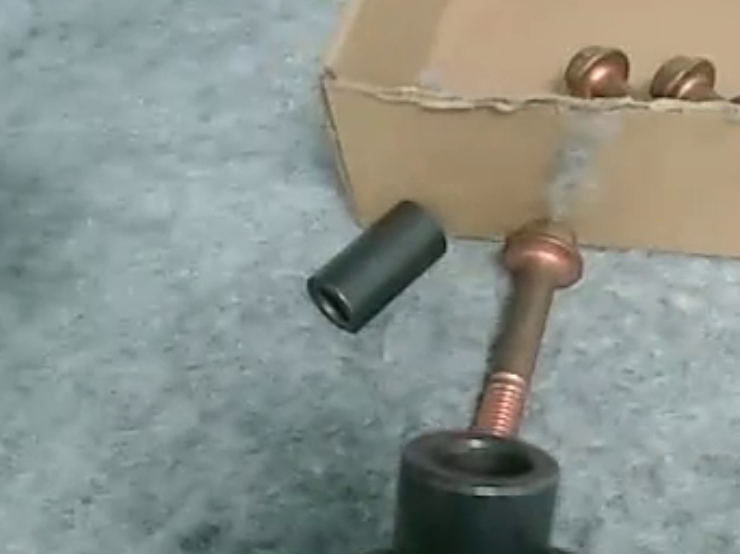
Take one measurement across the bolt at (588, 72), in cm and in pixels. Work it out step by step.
Physical size: about 1.8 cm
Edge pixels: (565, 72), (628, 72)
Size in pixels = 628 - 565 = 63 px
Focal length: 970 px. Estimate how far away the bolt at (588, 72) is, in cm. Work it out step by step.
Depth = focal length * physical size / size in pixels = 970 * 1.8 / 63 = 27.7 cm
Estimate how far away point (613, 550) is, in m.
0.209
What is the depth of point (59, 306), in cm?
26.0
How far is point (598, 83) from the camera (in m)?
0.276
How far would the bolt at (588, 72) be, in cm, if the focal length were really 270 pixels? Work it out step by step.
Depth = focal length * physical size / size in pixels = 270 * 1.8 / 63 = 7.7 cm
